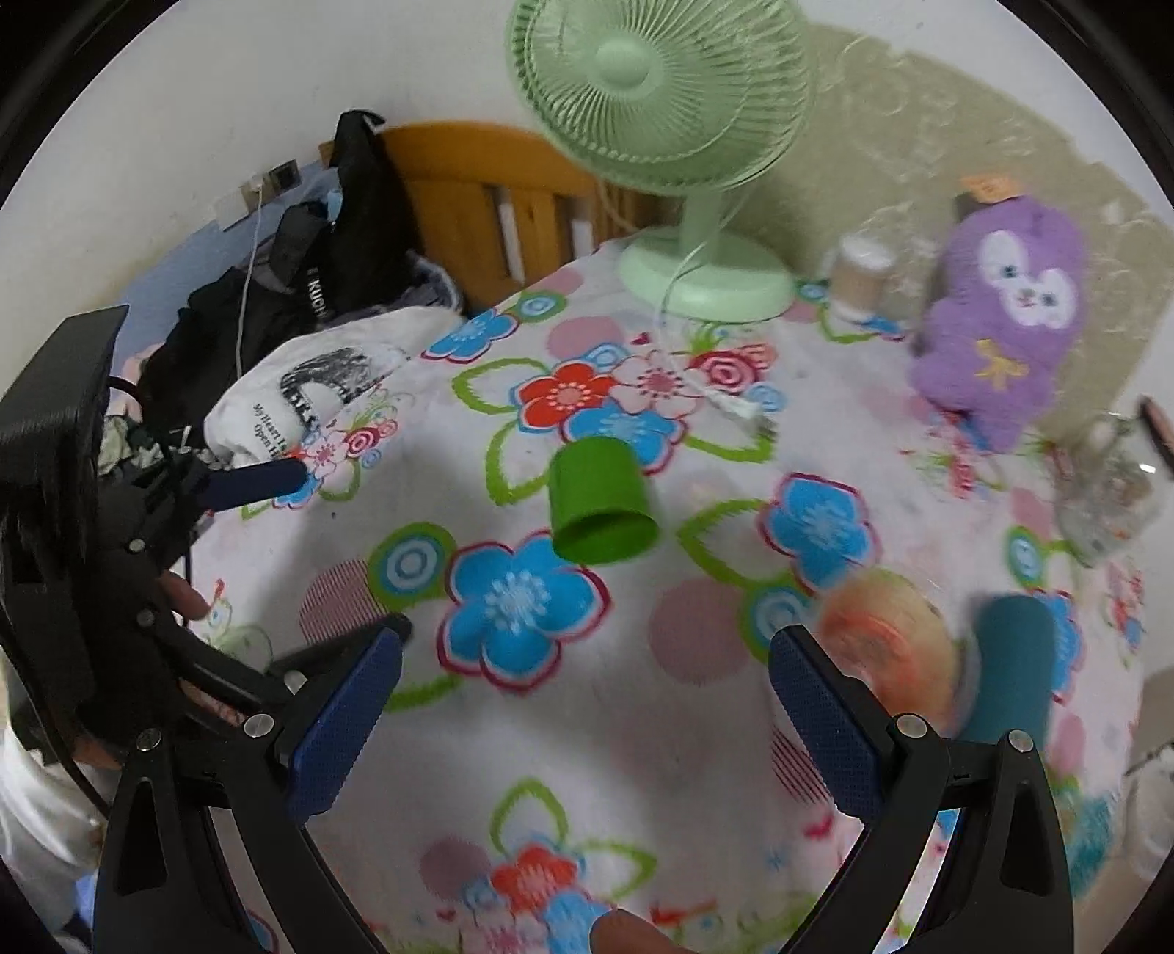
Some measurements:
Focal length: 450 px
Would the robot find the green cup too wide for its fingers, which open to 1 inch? Yep.
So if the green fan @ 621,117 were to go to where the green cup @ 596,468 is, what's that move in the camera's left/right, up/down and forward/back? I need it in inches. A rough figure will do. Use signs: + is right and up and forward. [-1, -9, 0]
